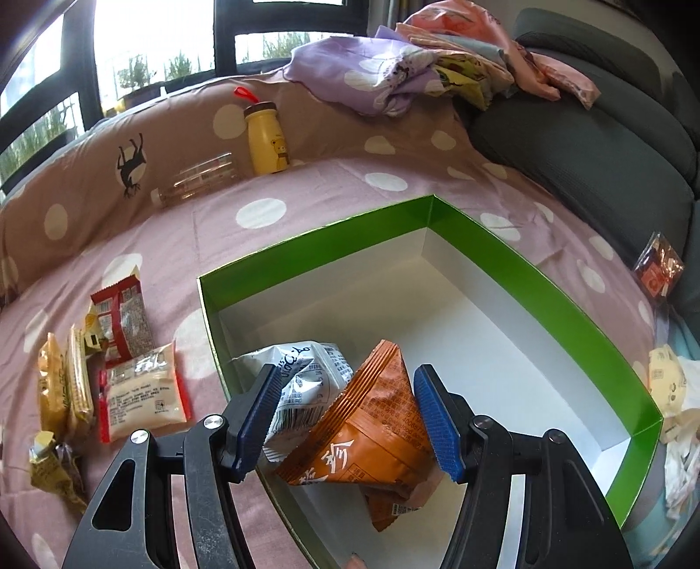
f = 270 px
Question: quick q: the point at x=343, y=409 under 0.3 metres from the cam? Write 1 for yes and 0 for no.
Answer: 1

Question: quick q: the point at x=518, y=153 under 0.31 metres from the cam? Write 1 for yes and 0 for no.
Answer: 0

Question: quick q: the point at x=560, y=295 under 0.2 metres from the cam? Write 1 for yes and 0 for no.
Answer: 1

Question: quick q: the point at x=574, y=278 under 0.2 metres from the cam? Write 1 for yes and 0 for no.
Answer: 0

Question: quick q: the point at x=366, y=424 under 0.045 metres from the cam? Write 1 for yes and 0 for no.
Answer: 0

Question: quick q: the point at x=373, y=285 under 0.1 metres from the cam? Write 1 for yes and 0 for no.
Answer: 0

